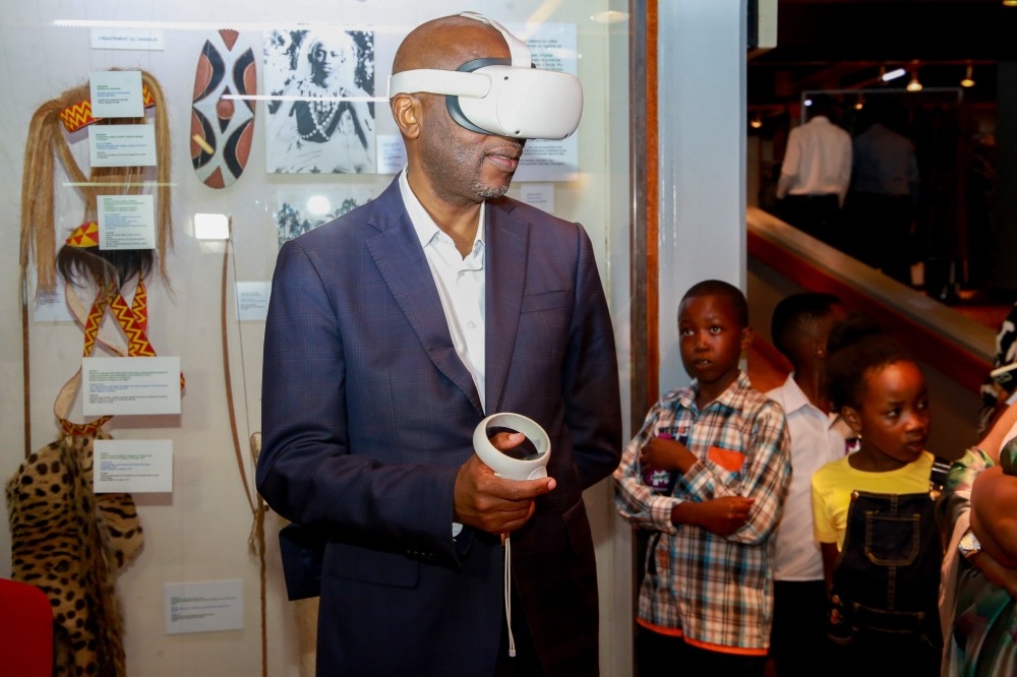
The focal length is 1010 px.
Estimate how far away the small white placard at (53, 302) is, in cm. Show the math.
Opposite edges: (32, 318), (74, 318)
True span: about 12.0 cm
Span in the image = 74 - 32 = 42 px
Distance from the camera = focal length * true span / span in the image = 1010 * 12.0 / 42 = 288.6 cm
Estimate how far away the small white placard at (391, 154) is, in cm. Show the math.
Opposite edges: (391, 134), (391, 174)
True span: about 11.9 cm
Span in the image = 174 - 134 = 40 px
Distance from the camera = focal length * true span / span in the image = 1010 * 11.9 / 40 = 300.5 cm
